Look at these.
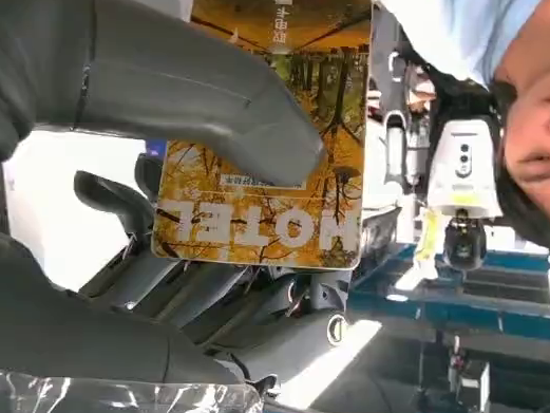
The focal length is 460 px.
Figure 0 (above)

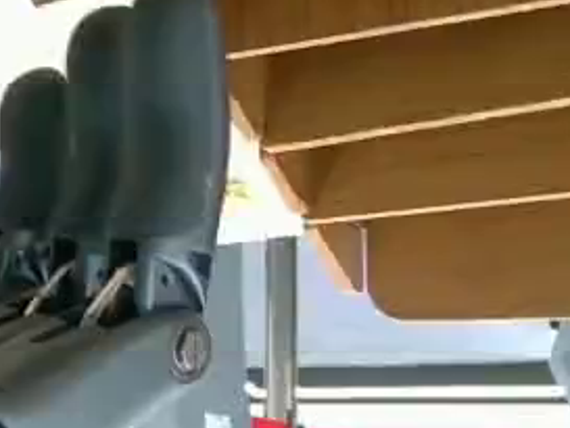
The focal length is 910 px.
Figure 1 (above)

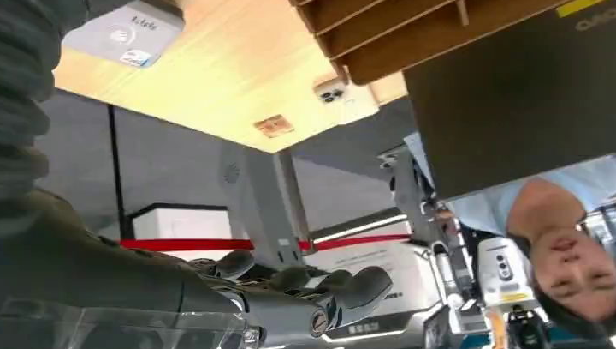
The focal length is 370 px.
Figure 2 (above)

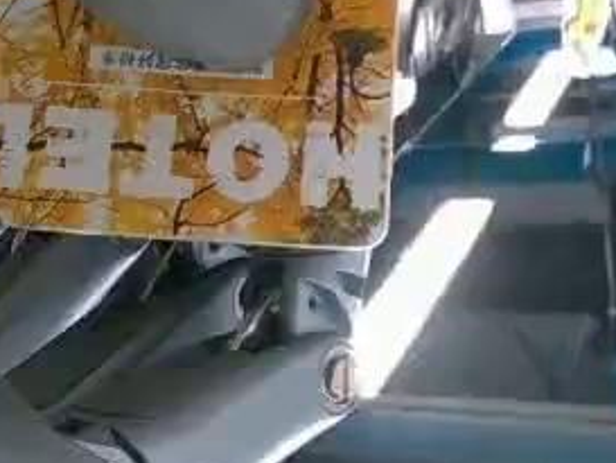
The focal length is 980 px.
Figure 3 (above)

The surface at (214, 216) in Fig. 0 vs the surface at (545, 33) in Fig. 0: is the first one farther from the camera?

no

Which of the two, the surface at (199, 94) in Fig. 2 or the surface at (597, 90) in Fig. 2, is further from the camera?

the surface at (199, 94) in Fig. 2

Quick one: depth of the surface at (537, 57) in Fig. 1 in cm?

around 17.5 centimetres

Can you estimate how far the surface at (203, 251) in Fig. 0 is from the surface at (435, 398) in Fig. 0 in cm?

around 189.1 centimetres

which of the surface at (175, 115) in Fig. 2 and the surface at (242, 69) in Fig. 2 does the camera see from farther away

the surface at (175, 115) in Fig. 2

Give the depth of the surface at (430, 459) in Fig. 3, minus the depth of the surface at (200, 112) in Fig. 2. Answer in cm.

145.7 centimetres

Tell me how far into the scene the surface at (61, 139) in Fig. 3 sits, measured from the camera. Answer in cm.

around 11.8 centimetres

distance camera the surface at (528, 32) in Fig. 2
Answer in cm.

around 32.9 centimetres

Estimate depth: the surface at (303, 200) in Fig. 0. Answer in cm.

around 11.9 centimetres

